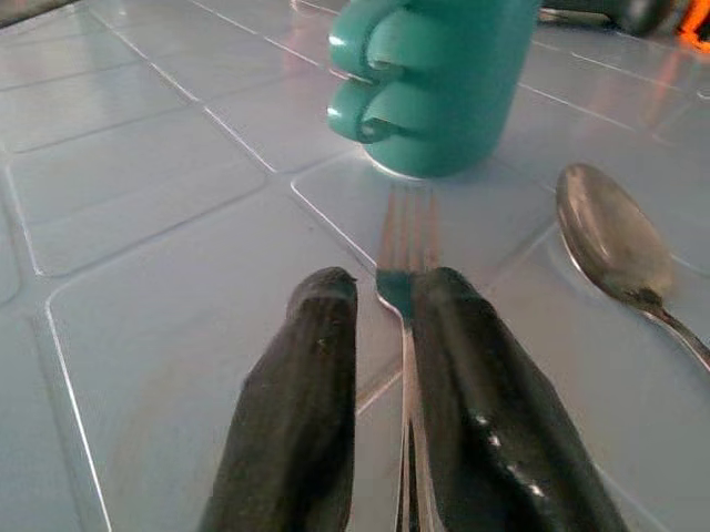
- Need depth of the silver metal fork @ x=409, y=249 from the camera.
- Roughly 174 millimetres.
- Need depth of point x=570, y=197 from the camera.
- Roughly 175 millimetres.
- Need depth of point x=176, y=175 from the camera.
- Roughly 213 millimetres.
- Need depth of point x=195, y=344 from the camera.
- Roughly 139 millimetres.
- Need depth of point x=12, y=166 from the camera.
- Roughly 216 millimetres.
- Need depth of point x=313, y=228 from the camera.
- Roughly 186 millimetres.
